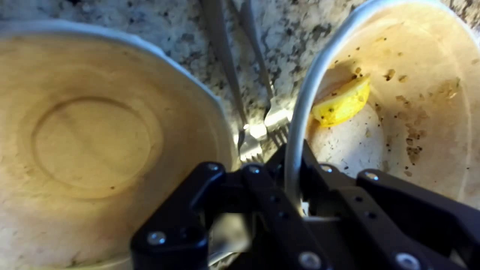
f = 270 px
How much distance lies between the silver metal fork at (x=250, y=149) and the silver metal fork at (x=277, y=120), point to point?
Looks like 4.2 cm.
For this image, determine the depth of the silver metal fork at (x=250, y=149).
The camera is 29.3 cm from the silver metal fork at (x=250, y=149).
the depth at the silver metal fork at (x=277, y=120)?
The silver metal fork at (x=277, y=120) sits about 29.0 cm away.
